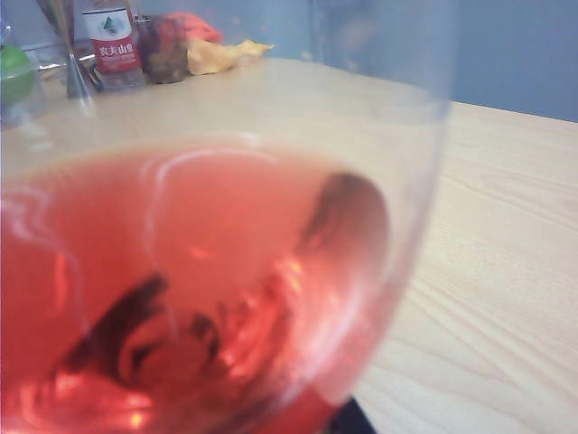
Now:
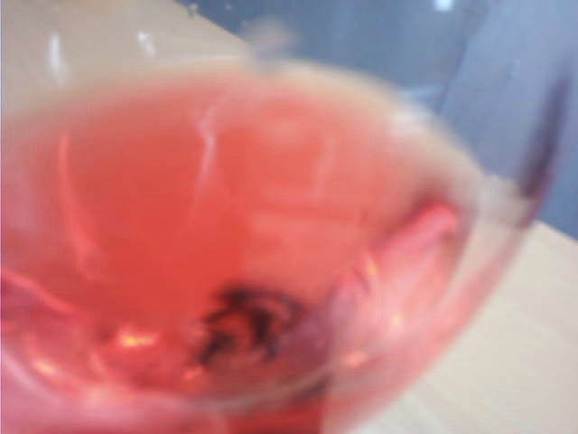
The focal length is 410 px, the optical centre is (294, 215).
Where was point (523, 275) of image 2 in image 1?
out of view
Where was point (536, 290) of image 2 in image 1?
out of view
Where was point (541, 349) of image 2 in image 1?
out of view
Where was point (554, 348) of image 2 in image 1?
out of view
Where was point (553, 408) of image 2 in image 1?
out of view
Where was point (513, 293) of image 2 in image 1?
out of view
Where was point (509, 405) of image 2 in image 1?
out of view
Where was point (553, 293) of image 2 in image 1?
out of view
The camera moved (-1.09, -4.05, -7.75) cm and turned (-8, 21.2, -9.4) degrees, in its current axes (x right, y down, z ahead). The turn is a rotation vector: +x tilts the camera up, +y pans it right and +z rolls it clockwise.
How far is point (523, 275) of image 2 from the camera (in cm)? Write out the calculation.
Same point in image 1: out of view, so can't triangulate
Depth ≈ 42.0 cm
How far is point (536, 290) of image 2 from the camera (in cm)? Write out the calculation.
Same point in image 1: out of view, so can't triangulate
Depth ≈ 40.4 cm
